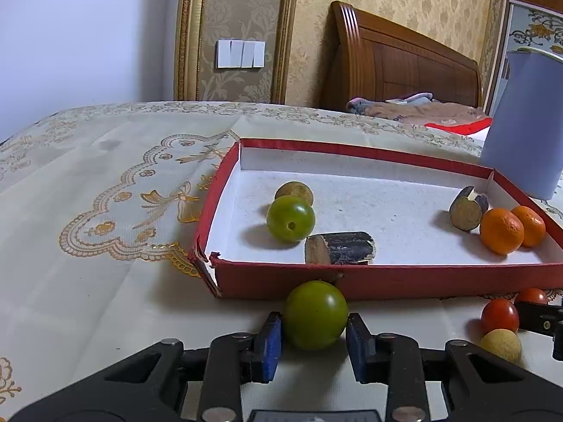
Question: Suppose a person claims the green fruit @ (x=316, y=311) is farther from the lens than the tall blue kettle. Is that person wrong or right?
[1] wrong
[2] right
Answer: [1] wrong

Question: If I crop a thin strip at a time from the left side, which of the green fruit @ (x=316, y=311) or the tall blue kettle stays in the picture longer?
[1] the tall blue kettle
[2] the green fruit
Answer: [1] the tall blue kettle

Question: Dragging a cursor across the photo from the left edge to the right edge, which would it pass first, the tall blue kettle or the green fruit @ (x=316, y=311)?
[1] the green fruit
[2] the tall blue kettle
Answer: [1] the green fruit

Question: Moving straight from the camera at a steady speed, which of the tall blue kettle or the green fruit @ (x=316, y=311) would be reached later?
[1] the tall blue kettle
[2] the green fruit
Answer: [1] the tall blue kettle

Question: If a horizontal line swept down the image from its top edge, which would it touch first, the tall blue kettle or the green fruit @ (x=316, y=311)?
[1] the green fruit
[2] the tall blue kettle
Answer: [2] the tall blue kettle

Question: If you stood behind the camera looking the way it points, which hand would be on the side of the red-rimmed white tray @ (x=395, y=196): left or right?
[1] right
[2] left
Answer: [1] right

